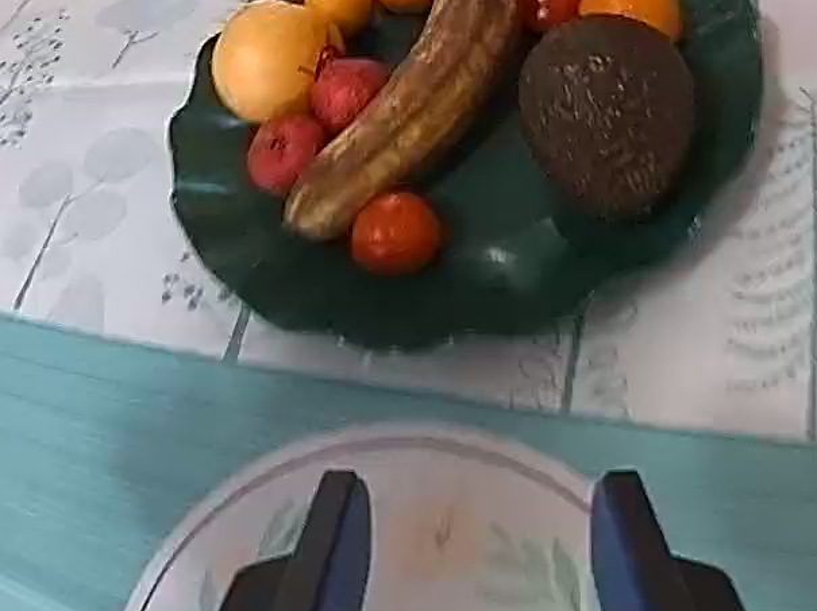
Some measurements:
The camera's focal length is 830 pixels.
Which is more compact in actual size, the tomato located at 396,236 or the dark avocado?
[A] the dark avocado
[B] the tomato
Answer:
[B]
Someone wants to drag the dark avocado to the banana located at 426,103. Do they drag it right or left in the picture?
[A] right
[B] left
Answer:
[B]
Looking through the camera, how would the dark avocado located at 607,91 have to move, left/right, up/down and forward/back, to end up at the dark green plate located at 524,260?
[A] left: 1 in, up: 2 in and forward: 1 in
[B] left: 1 in, down: 2 in and forward: 1 in
[C] right: 1 in, up: 2 in and forward: 1 in
[D] right: 1 in, down: 2 in and forward: 1 in
Answer:
[B]
The dark avocado stays where it is. Does the tomato located at 396,236 need to be moved left or right to reach it?
[A] right
[B] left
Answer:
[A]
When the banana is moved to the dark green plate located at 524,260, is the motion up or down in the image?
[A] up
[B] down
Answer:
[B]
